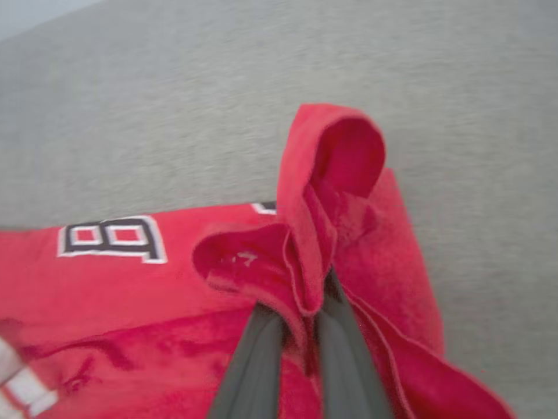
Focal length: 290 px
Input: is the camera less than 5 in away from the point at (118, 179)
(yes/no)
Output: no
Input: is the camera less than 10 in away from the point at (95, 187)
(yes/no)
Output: yes
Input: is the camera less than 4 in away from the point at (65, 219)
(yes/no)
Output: no
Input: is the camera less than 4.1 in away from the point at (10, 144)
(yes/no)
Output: no
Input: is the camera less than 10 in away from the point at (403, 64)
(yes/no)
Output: yes
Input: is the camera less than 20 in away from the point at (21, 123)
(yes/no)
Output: yes
